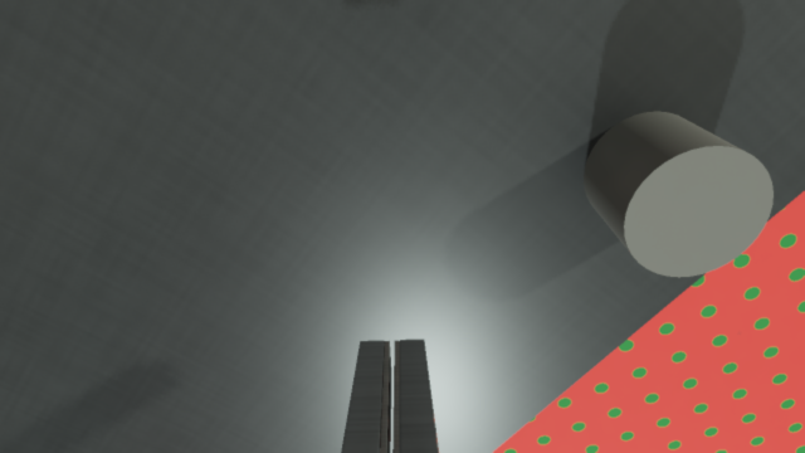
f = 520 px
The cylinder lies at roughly 14.4 cm from the camera.
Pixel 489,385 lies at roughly 22.4 cm from the camera.
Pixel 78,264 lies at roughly 19.4 cm from the camera.
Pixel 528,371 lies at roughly 22.1 cm from the camera.
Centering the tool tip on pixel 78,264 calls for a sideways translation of 11.9 cm to the left.
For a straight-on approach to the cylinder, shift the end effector 7.9 cm to the right and 2.9 cm up.
